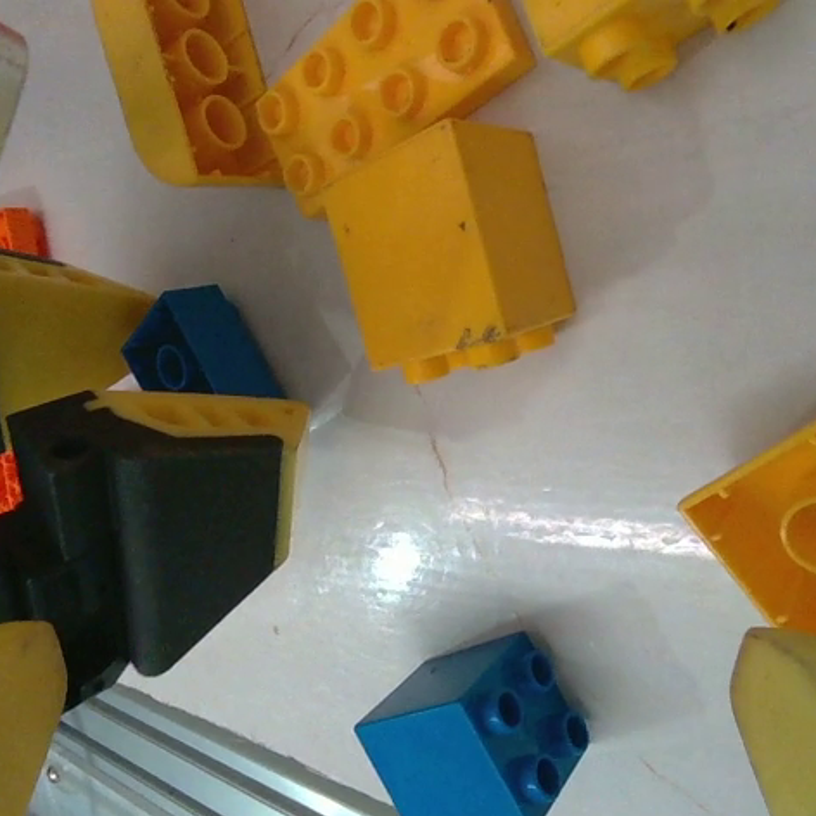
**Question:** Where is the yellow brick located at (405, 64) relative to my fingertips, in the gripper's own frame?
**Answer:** Right by 0.1 cm, up by 7.4 cm and forward by 8.7 cm.

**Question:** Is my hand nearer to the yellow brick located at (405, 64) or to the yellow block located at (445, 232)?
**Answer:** The yellow block.

